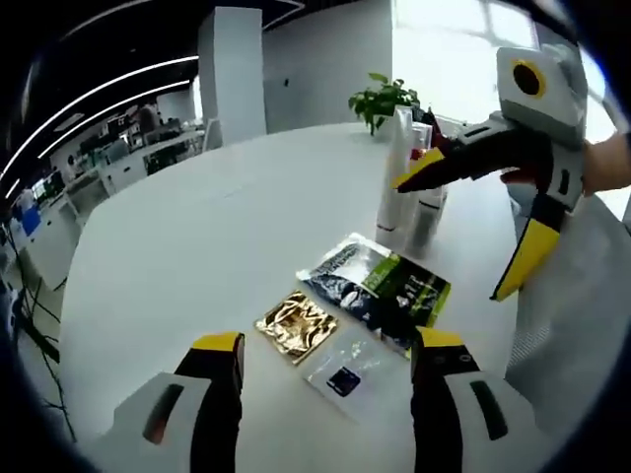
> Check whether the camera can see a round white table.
Yes.
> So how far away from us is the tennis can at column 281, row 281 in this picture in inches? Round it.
Not found.
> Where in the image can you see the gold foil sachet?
column 296, row 325
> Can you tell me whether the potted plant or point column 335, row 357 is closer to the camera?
Point column 335, row 357.
